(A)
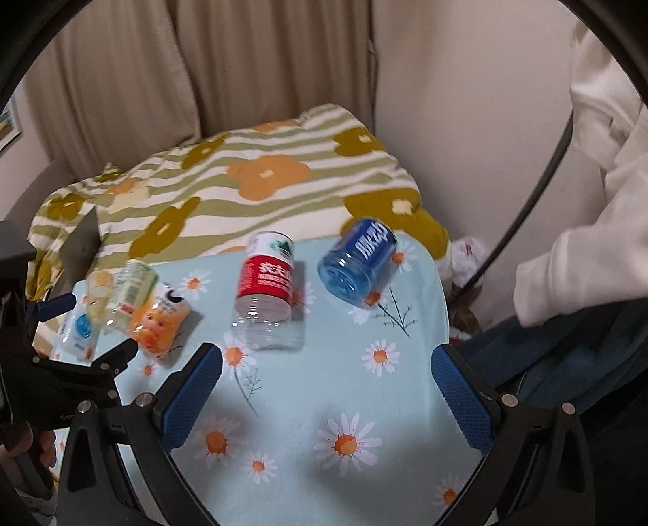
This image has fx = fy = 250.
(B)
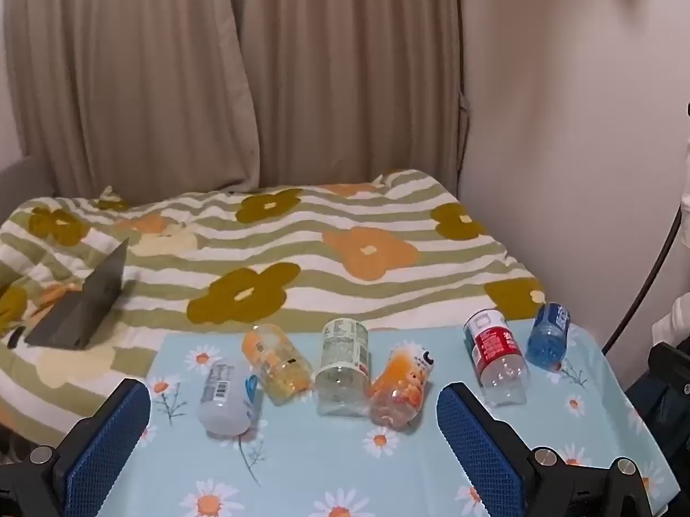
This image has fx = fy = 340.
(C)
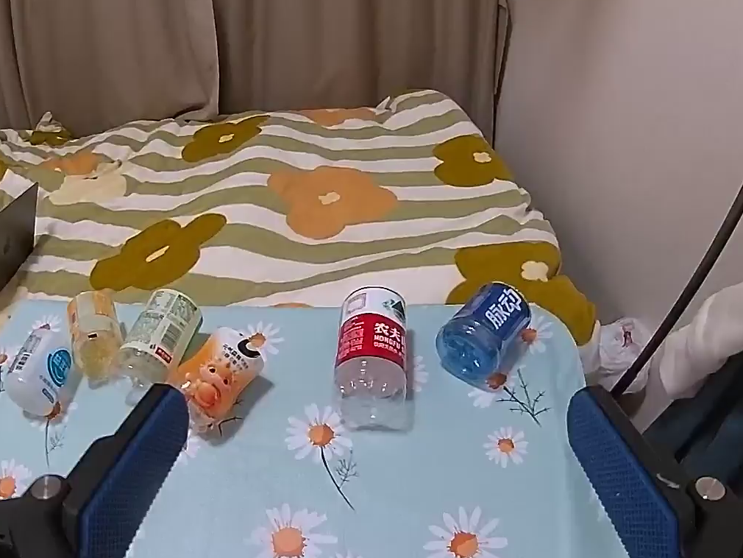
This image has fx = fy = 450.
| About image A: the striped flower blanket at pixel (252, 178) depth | 79.6 centimetres |
